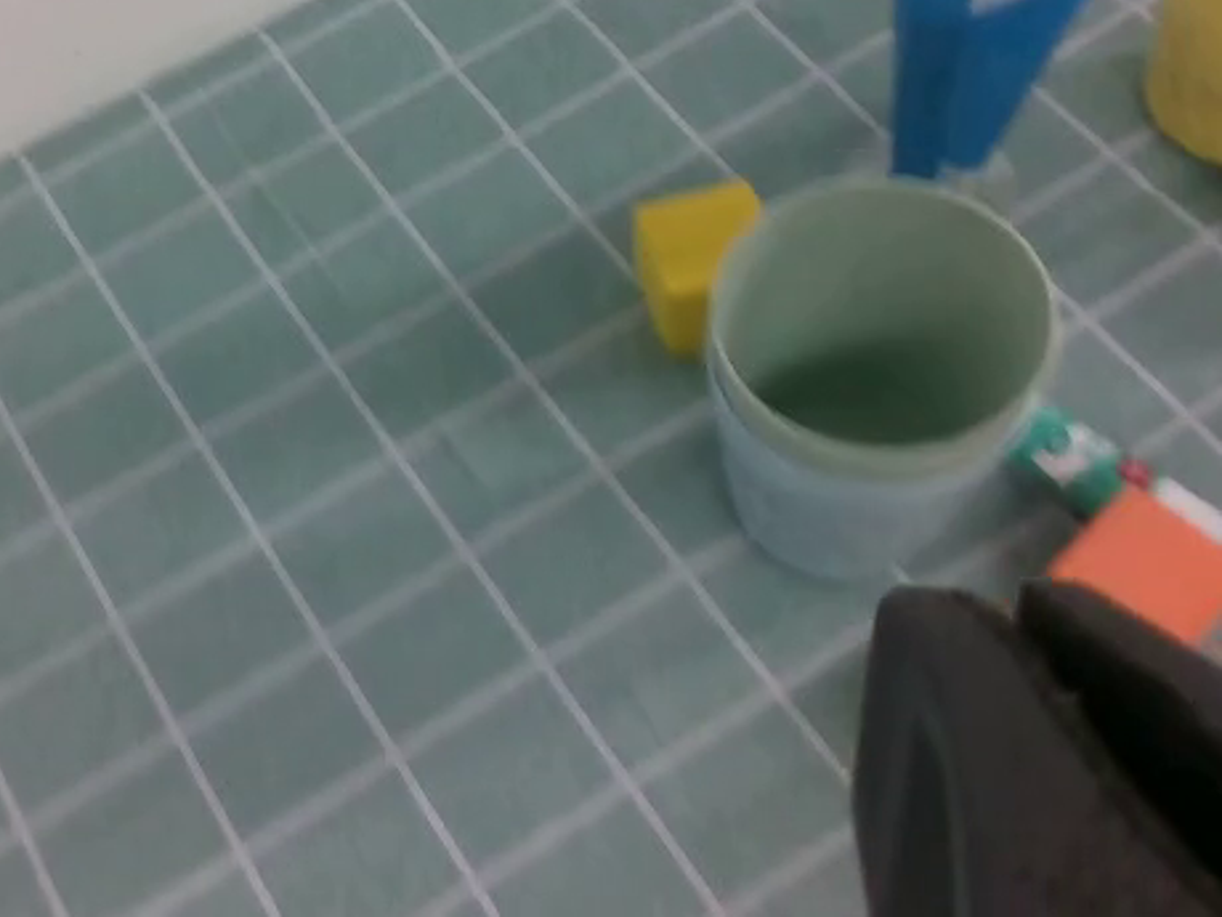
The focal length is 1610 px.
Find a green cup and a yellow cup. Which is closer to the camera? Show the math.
Green cup: at (883, 312), depth: about 43.0 cm
Yellow cup: at (1183, 81), depth: about 48.7 cm
Comparison: 43.0 < 48.7
Closer to the camera: green cup
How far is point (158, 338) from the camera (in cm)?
52.9
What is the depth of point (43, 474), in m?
0.507
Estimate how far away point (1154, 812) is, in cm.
8.6
